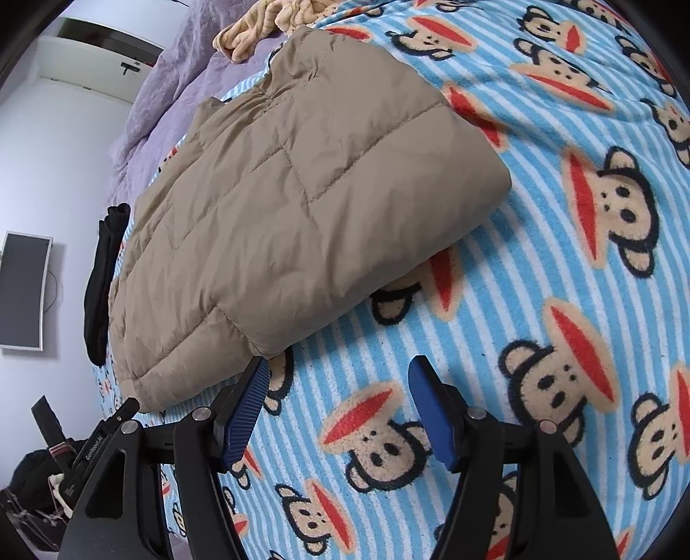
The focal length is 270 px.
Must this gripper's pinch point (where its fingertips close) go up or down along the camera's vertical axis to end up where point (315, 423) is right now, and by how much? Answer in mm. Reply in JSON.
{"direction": "down", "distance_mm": 61}

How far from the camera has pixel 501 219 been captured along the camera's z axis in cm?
13.0

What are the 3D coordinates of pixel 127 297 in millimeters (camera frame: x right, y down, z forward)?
(-240, 3, 235)

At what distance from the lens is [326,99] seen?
0.134 metres

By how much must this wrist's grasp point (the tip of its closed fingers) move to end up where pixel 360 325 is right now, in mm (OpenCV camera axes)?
(14, -16, 48)

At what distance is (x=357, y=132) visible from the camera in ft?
0.385

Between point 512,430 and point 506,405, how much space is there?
0.074 meters

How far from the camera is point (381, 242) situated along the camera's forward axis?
0.384 feet

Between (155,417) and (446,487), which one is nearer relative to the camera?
(446,487)

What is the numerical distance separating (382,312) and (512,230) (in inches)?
3.83

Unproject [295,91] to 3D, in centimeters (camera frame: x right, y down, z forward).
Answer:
(-3.3, -15.9, 16.1)

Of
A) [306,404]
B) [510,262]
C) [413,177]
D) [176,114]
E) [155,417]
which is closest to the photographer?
[413,177]

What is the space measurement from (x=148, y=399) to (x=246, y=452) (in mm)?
164

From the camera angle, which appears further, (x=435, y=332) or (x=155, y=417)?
(x=155, y=417)

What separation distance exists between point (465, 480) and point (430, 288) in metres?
0.120

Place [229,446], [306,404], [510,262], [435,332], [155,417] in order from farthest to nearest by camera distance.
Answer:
1. [155,417]
2. [306,404]
3. [435,332]
4. [510,262]
5. [229,446]

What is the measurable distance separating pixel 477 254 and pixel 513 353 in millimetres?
61

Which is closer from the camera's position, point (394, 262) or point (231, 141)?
point (394, 262)

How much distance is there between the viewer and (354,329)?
0.179 meters

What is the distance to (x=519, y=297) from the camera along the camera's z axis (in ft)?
0.410

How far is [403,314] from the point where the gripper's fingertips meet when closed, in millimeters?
57

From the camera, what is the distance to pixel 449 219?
109mm

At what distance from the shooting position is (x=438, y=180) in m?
0.102

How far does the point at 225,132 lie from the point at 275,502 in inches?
13.35

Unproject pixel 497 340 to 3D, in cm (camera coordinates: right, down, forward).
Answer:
(9.1, 2.7, 13.1)

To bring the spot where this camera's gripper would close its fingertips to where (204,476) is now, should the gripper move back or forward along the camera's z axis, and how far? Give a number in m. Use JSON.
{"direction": "back", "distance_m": 0.080}

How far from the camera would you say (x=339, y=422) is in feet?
0.574
